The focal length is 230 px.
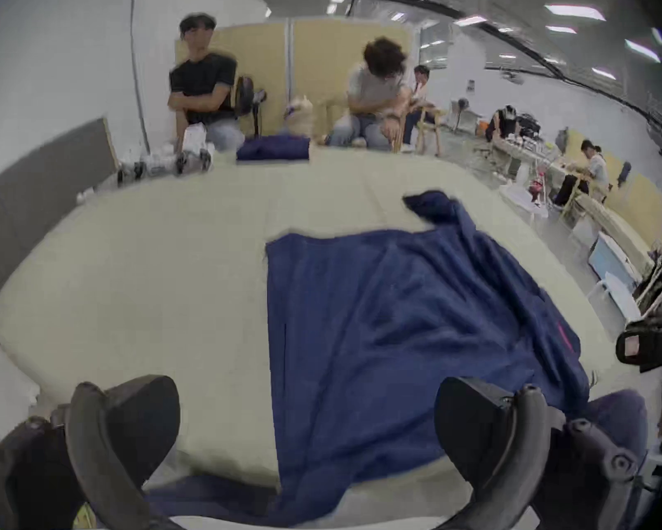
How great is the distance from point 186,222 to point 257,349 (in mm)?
415

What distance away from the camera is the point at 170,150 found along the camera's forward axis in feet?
2.664

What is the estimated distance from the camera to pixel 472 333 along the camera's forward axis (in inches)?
12.34

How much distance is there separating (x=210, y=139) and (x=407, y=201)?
1146 millimetres

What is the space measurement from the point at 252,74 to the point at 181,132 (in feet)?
3.038

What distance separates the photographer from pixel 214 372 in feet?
0.853

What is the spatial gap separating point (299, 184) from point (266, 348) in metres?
0.535

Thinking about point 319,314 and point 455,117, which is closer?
point 319,314

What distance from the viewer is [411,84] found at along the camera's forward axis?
1153 mm

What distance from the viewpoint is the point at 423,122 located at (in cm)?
270.5

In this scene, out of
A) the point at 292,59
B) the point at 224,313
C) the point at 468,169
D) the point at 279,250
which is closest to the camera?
the point at 224,313

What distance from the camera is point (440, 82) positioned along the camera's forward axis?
5.125 metres

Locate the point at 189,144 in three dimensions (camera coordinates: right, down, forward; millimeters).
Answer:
(-574, -507, 766)

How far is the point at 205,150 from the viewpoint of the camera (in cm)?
82.3

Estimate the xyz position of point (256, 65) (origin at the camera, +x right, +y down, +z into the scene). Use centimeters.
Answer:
(-56.5, -164.6, 139.3)

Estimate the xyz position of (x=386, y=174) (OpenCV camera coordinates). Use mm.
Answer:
(209, -330, 807)

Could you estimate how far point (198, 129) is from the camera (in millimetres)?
781

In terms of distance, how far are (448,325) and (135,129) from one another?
2021 millimetres

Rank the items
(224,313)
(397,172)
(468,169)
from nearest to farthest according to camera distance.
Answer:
(224,313), (397,172), (468,169)

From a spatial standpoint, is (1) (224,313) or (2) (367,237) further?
(2) (367,237)

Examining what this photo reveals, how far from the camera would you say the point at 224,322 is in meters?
0.320

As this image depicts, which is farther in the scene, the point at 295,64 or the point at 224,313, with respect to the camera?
the point at 295,64

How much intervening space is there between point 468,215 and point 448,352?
1.221 ft
